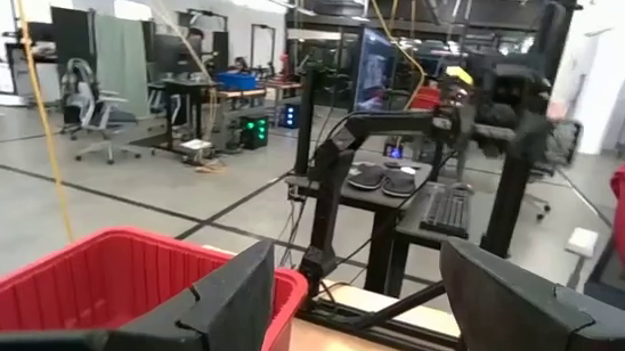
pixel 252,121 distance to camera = 4.94 metres
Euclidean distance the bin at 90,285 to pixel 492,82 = 0.79 metres
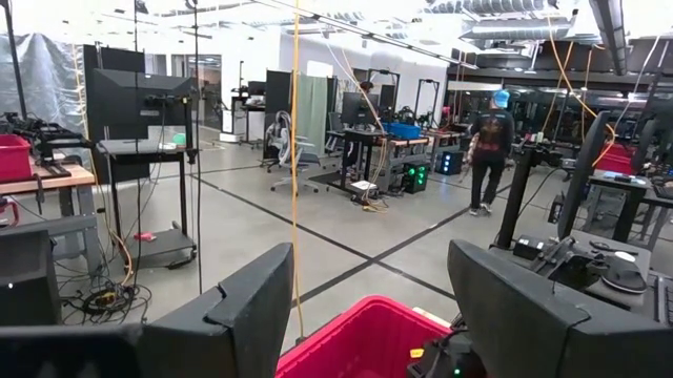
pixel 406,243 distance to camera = 3.42 metres
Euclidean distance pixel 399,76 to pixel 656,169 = 3.51 metres
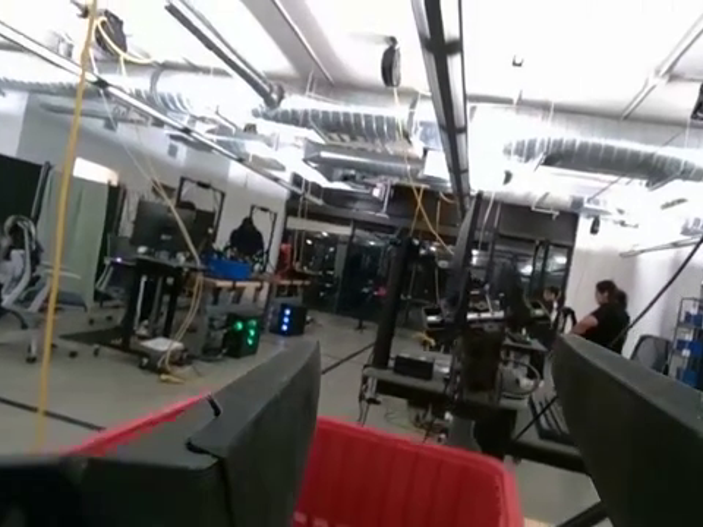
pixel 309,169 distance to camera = 5.97 metres
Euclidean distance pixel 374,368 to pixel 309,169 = 4.87 metres
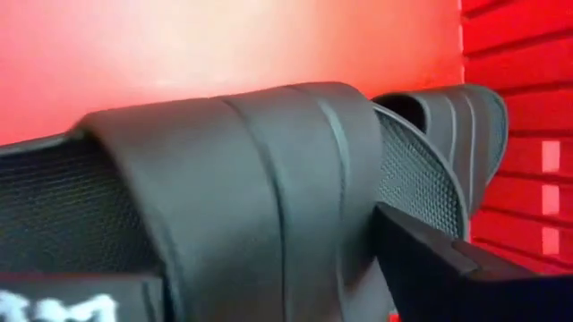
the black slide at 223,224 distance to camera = 0.07 metres
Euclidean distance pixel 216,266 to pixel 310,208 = 0.03 metres
